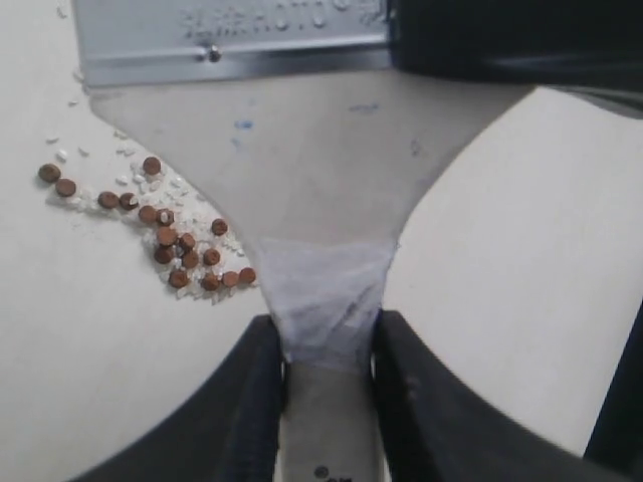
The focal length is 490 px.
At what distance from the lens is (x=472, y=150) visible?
280 mm

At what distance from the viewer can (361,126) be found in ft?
0.308

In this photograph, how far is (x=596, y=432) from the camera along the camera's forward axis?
1.051 feet

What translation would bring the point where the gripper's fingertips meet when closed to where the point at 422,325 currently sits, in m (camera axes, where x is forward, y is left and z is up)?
(0.150, -0.054, -0.027)

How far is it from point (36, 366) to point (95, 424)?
35 mm

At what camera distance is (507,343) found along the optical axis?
292 mm

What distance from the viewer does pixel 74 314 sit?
0.676ft

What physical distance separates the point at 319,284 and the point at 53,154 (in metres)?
0.151

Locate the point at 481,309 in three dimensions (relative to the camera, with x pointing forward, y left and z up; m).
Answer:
(0.285, -0.093, -0.053)

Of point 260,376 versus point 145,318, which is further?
point 145,318

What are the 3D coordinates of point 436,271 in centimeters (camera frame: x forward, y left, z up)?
(27.3, -6.4, -2.9)

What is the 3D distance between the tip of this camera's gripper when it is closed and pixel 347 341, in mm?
16

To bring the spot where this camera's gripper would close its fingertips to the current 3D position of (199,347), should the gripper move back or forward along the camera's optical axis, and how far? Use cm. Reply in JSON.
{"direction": "forward", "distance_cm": 10.6}

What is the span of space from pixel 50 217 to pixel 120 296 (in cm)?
4.3

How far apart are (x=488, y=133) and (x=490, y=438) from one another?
243 mm

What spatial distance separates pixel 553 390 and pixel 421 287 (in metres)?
0.117

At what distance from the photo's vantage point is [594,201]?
31.6cm

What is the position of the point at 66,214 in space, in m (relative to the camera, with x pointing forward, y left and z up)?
(0.204, 0.104, 0.002)

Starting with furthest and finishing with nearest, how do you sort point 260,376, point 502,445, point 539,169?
point 539,169
point 260,376
point 502,445

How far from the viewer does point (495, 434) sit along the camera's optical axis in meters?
0.068

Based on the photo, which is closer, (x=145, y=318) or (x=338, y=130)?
(x=338, y=130)

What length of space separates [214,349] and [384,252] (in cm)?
14.9

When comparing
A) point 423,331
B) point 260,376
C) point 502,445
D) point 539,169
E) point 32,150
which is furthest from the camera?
point 539,169

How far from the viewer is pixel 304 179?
3.85 inches

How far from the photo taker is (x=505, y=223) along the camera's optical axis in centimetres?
29.0

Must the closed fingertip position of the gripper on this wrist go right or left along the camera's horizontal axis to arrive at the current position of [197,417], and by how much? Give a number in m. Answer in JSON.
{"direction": "left", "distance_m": 0.020}

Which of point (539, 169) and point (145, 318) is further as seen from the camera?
point (539, 169)
